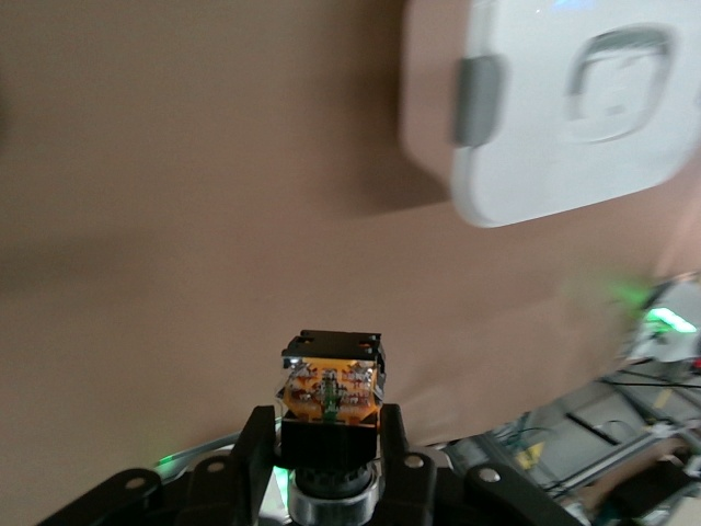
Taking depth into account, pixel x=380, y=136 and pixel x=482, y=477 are 16.6 in apart.
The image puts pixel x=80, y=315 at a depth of 16.5 in.
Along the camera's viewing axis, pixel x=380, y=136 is 18.8 in out.
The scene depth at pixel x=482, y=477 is 4.2 in.
